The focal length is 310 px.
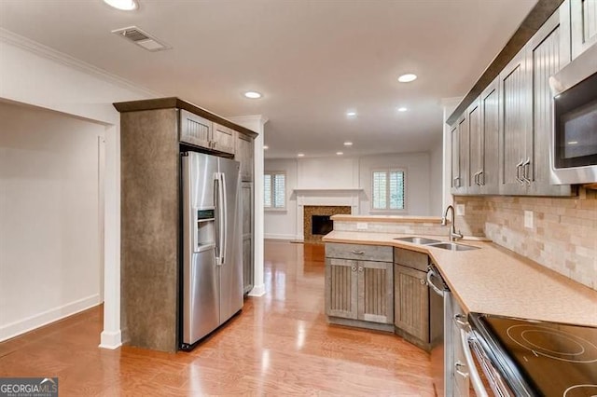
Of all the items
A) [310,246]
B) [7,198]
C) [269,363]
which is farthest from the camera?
[310,246]

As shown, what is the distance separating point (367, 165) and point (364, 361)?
6596 mm

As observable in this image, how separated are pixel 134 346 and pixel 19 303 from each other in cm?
142

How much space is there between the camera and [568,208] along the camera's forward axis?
166cm

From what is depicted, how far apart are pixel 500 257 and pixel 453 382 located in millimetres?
1066

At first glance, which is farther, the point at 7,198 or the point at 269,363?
the point at 7,198

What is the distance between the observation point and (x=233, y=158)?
372 centimetres

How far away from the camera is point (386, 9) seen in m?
1.78

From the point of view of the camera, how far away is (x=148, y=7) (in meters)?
1.76

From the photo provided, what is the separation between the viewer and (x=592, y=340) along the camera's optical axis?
99cm

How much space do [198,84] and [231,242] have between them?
1647 millimetres

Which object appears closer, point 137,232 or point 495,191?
point 495,191

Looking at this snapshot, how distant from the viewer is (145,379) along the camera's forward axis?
2.29 m

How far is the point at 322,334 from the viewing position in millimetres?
3066

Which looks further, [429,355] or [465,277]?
[429,355]

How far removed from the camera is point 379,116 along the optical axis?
4.19 m

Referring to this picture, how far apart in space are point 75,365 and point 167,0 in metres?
2.81

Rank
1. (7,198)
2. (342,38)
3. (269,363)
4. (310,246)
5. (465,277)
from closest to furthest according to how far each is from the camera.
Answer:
(465,277), (342,38), (269,363), (7,198), (310,246)

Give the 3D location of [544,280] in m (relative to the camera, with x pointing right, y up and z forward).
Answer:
(1.30, -0.43, 1.62)

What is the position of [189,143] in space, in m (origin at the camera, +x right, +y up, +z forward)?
(-1.00, 0.51, 2.82)

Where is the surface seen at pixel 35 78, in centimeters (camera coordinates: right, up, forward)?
(-187, 86, 218)

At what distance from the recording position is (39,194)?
335 centimetres

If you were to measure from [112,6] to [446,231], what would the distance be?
11.6 ft
